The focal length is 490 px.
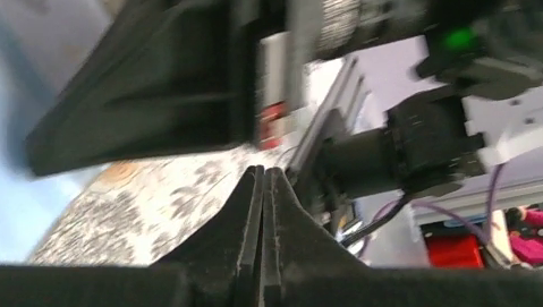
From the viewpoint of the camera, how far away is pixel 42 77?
0.638 ft

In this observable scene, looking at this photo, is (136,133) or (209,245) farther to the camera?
(136,133)

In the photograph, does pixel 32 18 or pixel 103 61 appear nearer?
pixel 103 61

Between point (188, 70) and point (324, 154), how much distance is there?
0.301 metres

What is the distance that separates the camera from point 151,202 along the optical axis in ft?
0.833

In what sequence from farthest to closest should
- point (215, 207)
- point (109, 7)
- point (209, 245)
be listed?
point (215, 207) > point (109, 7) > point (209, 245)

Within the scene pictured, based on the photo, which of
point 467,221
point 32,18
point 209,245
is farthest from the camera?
point 467,221

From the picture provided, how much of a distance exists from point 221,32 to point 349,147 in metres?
0.301

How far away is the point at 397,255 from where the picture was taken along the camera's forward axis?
0.660 m

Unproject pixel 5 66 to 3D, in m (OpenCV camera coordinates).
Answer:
(-0.099, -0.033, 0.178)

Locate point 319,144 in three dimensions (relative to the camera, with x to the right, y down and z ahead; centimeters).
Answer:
(4.6, -1.0, 47.7)

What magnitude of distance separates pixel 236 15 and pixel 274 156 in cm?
23.6

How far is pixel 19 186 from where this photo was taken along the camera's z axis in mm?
175

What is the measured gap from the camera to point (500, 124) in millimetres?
391

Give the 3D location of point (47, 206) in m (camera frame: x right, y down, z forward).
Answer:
(-0.084, 0.020, 0.184)

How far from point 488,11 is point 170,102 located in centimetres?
15.9

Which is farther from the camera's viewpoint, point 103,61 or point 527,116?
point 527,116

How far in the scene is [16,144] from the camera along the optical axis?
17.7 cm

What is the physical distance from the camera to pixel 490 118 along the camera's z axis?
398mm

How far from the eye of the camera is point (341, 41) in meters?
0.210

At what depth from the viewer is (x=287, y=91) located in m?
0.192

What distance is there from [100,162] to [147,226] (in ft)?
0.229

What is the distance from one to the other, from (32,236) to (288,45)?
11.6cm
